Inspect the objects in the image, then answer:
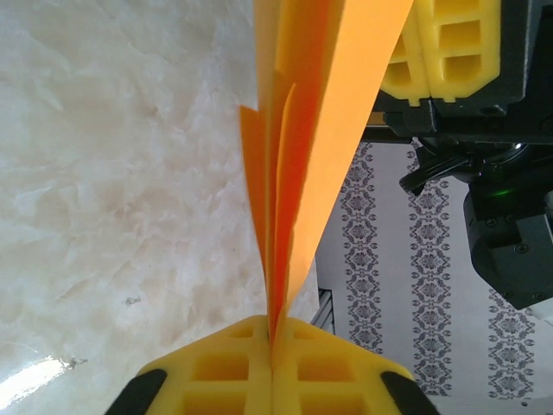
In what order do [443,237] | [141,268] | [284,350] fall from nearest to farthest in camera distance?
[284,350], [141,268], [443,237]

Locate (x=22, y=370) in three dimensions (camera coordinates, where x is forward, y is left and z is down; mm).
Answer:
(188, 139, 90)

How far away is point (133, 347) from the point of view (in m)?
0.259

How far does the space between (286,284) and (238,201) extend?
13.33 inches

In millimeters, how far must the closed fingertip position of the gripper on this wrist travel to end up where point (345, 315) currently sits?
704

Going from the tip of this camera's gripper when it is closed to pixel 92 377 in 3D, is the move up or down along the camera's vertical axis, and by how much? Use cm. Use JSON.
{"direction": "down", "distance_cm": 7.8}

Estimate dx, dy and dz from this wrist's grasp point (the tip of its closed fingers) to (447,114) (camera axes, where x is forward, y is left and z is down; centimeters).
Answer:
(2.7, -6.2, -6.9)

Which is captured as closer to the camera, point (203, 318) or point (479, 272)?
point (479, 272)

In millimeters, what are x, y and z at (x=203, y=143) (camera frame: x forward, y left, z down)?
(345, 68, -68)

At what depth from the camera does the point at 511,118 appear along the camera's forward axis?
118 millimetres

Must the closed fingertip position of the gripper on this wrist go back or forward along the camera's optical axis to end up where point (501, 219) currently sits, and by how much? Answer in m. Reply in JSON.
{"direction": "forward", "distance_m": 0.101}

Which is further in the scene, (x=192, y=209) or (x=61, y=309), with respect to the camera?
(x=192, y=209)

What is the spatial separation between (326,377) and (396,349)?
740mm

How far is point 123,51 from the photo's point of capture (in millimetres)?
257

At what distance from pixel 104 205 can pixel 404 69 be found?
0.211m

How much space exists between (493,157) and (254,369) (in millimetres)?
167

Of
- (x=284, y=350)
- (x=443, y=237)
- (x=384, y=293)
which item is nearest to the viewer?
(x=284, y=350)

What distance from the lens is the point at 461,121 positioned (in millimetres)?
125

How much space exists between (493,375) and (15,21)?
0.840 meters

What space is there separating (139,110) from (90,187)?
0.256 feet

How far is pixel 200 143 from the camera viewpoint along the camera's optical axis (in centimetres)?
34.2

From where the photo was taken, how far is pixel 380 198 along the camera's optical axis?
66.9 cm

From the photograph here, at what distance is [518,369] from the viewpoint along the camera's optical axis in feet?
2.038

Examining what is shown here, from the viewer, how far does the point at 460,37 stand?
0.305 ft

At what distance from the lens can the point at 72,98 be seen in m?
0.218

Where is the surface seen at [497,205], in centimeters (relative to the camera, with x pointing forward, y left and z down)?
(20.5, -13.8, -0.3)
